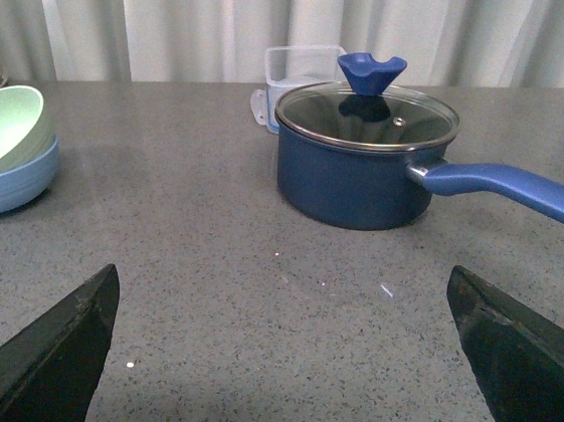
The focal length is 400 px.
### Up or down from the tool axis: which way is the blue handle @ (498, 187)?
down

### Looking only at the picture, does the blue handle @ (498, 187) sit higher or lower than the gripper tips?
higher

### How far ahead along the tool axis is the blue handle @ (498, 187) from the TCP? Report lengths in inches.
5.9

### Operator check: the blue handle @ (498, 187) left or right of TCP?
right

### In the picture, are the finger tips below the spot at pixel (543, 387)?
no

